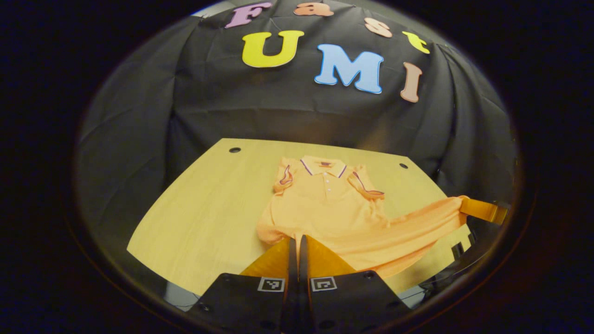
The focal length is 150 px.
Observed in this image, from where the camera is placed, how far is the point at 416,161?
83.1cm

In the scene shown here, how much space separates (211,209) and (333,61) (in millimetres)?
947

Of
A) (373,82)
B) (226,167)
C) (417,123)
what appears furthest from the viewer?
(417,123)

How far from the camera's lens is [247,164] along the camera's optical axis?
1.921 ft

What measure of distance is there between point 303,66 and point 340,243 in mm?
885

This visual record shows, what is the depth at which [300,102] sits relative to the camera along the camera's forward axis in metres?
0.73

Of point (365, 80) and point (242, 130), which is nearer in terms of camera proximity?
point (365, 80)

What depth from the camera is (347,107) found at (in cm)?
72.4

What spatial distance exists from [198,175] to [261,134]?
1.524 feet

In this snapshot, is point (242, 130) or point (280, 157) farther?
point (242, 130)

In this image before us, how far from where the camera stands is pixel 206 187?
0.44 metres

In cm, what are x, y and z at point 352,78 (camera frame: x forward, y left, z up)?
(62.7, -30.7, 57.0)

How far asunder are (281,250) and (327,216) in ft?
0.94

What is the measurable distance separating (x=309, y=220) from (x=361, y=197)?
0.651 feet

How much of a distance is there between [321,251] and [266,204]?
317 millimetres

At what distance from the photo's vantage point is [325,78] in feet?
2.12

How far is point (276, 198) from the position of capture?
41.5cm

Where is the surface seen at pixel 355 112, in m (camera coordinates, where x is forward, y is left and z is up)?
(0.731, -0.331, 0.371)

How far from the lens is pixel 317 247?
118 millimetres

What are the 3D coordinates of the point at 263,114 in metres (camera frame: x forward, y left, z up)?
(0.769, 0.190, 0.356)

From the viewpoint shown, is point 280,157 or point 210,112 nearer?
point 280,157

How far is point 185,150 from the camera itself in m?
0.86

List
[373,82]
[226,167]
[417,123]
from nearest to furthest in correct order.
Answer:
[226,167] → [373,82] → [417,123]
